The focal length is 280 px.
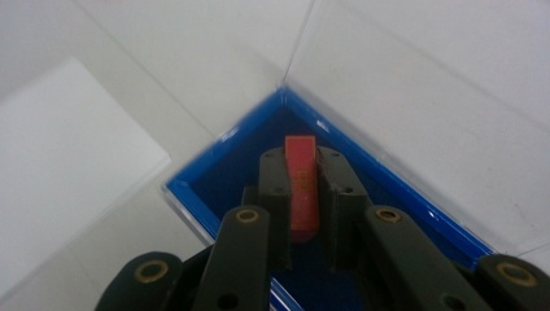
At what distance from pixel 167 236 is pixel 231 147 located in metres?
0.055

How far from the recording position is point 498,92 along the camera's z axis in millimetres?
177

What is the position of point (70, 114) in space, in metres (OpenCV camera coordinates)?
(-0.123, -0.024, 0.169)

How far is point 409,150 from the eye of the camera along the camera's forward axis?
16.0 centimetres

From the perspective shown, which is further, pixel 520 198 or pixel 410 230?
pixel 520 198

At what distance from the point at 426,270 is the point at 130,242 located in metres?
0.135

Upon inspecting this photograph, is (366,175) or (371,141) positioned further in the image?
(371,141)

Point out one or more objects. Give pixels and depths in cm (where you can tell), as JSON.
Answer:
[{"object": "blue-lined clear plastic box", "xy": [221, 166]}, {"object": "small flat red block", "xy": [301, 188], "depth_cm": 9.4}]

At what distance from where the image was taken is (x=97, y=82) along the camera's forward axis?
178 millimetres

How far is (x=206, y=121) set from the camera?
0.549 feet

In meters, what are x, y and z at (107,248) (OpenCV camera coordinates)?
(-0.083, 0.046, 0.138)

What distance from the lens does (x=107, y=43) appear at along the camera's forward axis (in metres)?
0.192

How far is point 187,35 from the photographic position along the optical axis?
194 millimetres

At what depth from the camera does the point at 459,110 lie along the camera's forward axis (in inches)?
6.74

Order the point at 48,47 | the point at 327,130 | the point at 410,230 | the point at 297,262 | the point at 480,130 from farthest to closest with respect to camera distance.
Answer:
the point at 48,47 → the point at 480,130 → the point at 327,130 → the point at 297,262 → the point at 410,230

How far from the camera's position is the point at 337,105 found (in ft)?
0.564

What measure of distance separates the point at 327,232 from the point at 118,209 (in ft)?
0.383

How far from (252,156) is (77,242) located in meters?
0.098
